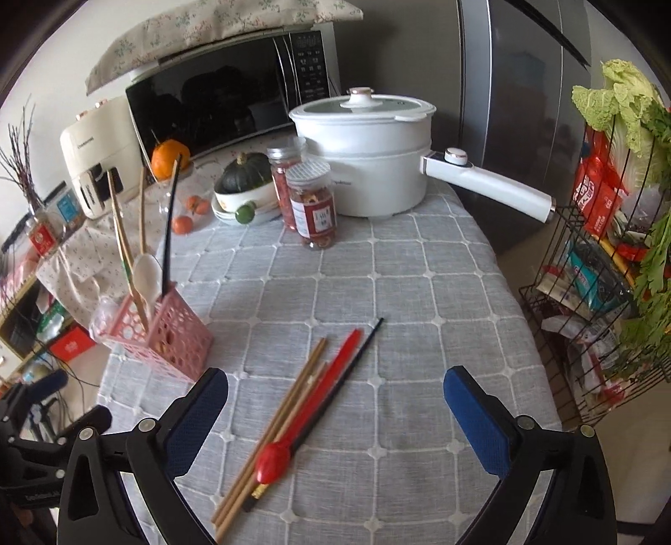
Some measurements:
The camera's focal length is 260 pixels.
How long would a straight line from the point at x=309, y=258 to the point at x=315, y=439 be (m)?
0.240
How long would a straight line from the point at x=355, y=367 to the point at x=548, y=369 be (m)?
0.373
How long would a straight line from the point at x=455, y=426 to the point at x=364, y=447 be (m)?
0.086
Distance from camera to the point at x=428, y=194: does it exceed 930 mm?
No.
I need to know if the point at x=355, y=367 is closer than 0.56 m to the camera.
Yes.
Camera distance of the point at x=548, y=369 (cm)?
33.3
